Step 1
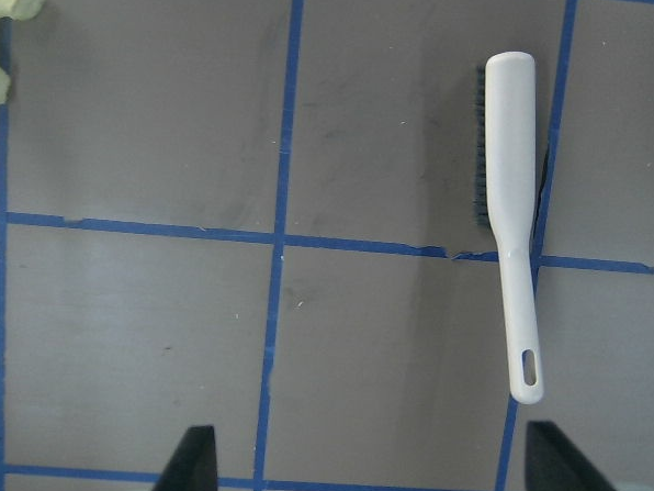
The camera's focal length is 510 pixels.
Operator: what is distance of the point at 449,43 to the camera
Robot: 441 mm
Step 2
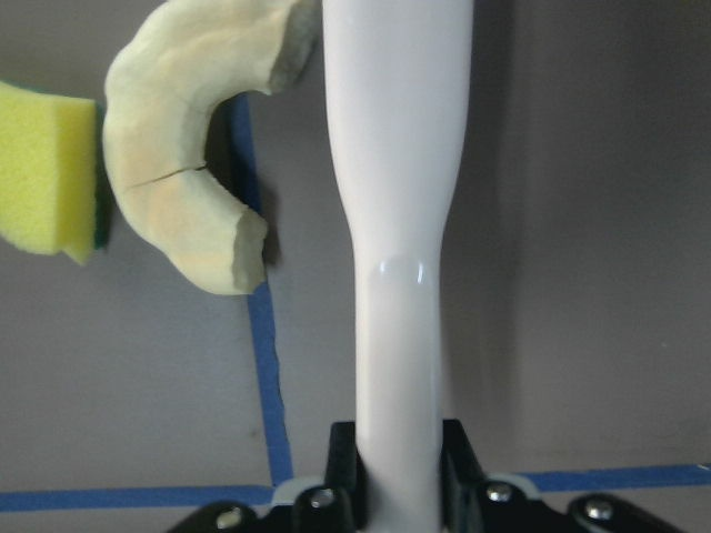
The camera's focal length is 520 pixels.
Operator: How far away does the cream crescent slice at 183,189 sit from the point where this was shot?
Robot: 170 mm
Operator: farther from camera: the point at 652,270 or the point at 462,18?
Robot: the point at 652,270
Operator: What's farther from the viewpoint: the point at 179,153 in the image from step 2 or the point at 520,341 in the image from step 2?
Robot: the point at 520,341 in the image from step 2
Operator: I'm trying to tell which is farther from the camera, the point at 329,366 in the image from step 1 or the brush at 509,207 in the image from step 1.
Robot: the point at 329,366 in the image from step 1
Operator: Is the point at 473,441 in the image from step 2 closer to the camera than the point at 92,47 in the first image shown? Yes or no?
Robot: yes
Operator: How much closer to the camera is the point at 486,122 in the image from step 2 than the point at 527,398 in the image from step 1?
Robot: 213 mm
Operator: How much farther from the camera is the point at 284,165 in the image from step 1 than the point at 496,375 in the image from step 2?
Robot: 242 mm
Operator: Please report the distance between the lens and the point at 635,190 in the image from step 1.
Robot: 465 mm
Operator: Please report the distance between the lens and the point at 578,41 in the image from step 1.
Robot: 444 mm
